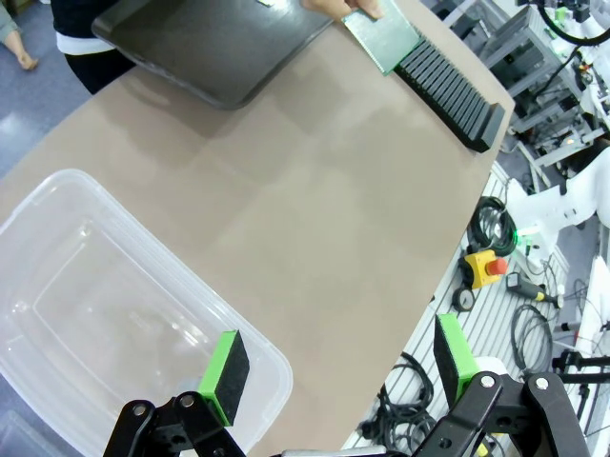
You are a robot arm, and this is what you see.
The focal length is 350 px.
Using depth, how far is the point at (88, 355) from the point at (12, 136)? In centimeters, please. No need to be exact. 142 centimetres
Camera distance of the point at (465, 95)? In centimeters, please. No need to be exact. 69 centimetres
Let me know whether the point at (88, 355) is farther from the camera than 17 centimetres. Yes
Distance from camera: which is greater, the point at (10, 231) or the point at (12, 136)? The point at (12, 136)
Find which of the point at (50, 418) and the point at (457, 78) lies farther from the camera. The point at (457, 78)
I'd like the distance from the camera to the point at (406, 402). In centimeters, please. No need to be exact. 63 centimetres
